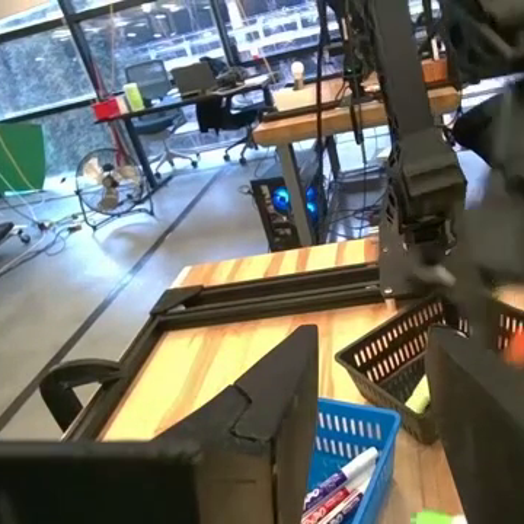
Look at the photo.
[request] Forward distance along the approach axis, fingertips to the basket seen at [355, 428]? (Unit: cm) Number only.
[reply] 20.8
